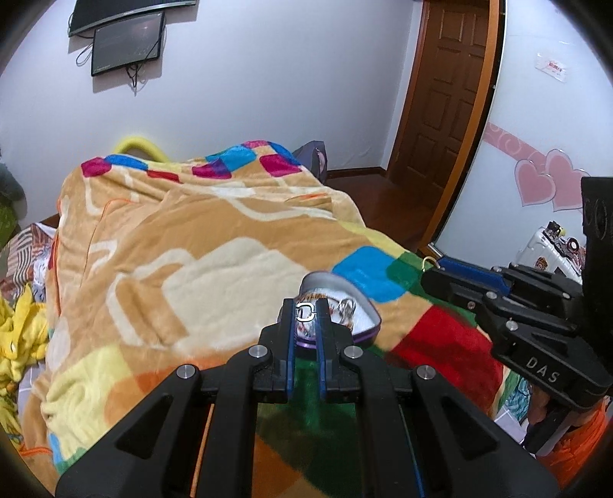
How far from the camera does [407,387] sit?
63mm

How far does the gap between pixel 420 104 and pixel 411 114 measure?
0.131 meters

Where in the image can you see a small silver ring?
[305,310]

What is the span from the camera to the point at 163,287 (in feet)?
0.825

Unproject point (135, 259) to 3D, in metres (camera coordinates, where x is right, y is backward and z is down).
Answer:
(-0.246, -0.271, 0.018)

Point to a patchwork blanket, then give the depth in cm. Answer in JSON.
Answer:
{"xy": [215, 248], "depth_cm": 31.0}

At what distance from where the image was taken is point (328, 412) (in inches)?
6.59

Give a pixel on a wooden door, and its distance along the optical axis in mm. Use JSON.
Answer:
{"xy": [448, 100], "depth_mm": 1305}

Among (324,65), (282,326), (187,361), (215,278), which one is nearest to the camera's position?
(282,326)

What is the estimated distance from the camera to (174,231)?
1.008ft

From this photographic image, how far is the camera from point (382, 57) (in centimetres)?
134.9

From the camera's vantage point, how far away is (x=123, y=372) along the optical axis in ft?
0.446

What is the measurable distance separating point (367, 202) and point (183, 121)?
139.2cm

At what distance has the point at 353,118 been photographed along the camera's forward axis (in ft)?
5.413

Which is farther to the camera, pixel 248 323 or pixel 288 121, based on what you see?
pixel 288 121

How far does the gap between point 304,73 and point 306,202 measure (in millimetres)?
1230

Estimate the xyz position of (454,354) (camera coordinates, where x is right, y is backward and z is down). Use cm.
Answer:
(17.2, -21.4, 12.5)

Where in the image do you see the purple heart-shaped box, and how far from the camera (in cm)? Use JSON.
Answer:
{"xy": [365, 334], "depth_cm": 20.7}

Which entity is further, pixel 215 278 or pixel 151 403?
pixel 215 278

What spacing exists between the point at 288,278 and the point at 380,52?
196.1 cm

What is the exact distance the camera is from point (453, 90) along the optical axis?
1228mm
